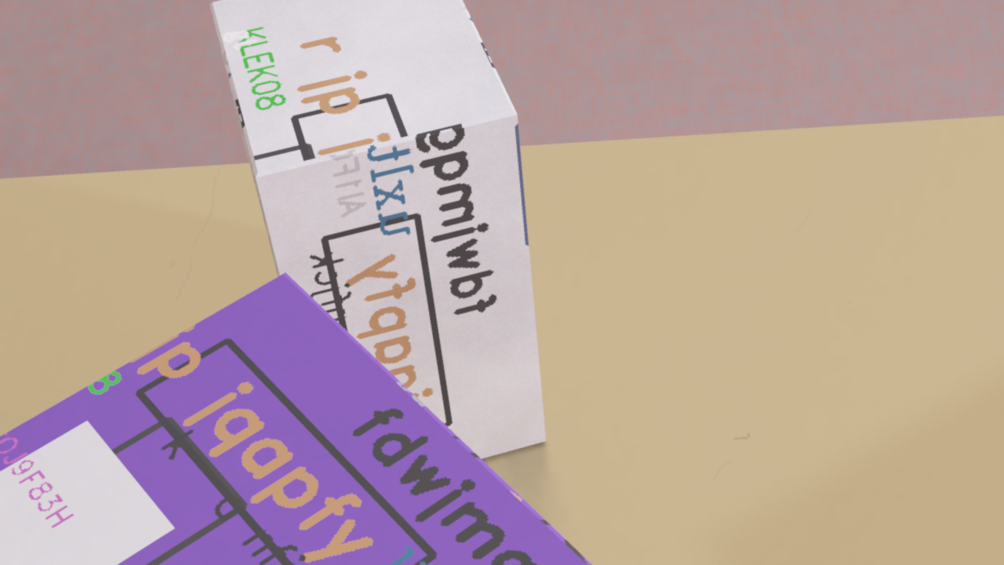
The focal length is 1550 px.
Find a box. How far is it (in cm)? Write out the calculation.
Position in the image: (397, 195)
Edge pixels: (271, 249), (523, 186)
Size in pixels = √((523 - 271)² + (249 - 186)²) = 260 px
Physical size ≈ 6.4 cm
Depth = focal length · physical size / size in pixels = 1550 · 6.4 / 260 = 38.2 cm
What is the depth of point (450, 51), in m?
0.39
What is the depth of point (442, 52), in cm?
38.7
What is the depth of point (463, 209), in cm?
38.4
